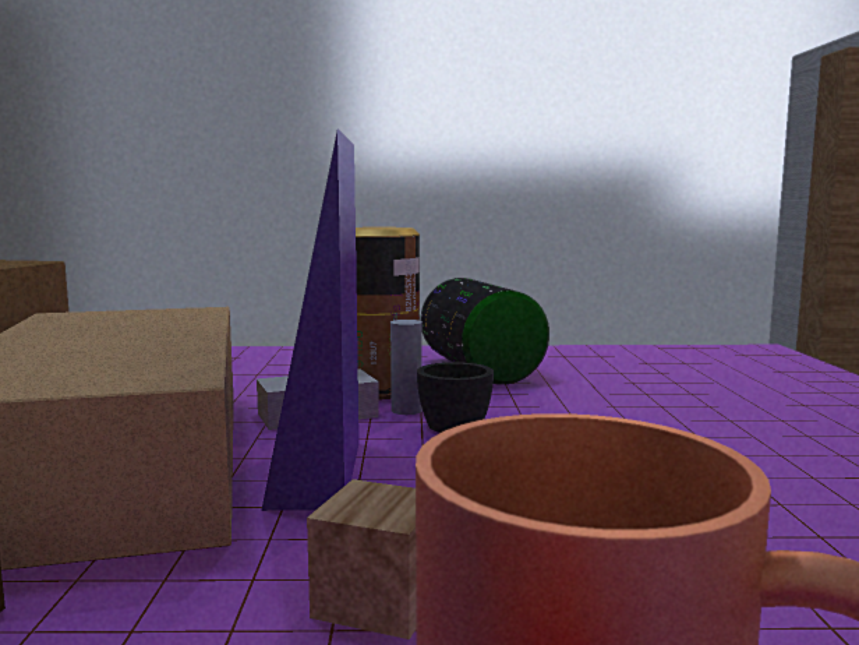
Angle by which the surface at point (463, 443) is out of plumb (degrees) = 0
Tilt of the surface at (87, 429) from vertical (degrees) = 0
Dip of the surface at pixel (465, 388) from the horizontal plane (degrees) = 87
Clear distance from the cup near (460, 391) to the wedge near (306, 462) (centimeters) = 4.3
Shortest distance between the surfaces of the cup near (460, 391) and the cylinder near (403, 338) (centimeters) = 1.2
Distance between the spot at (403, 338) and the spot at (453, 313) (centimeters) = 10.6
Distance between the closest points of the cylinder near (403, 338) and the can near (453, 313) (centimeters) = 6.2
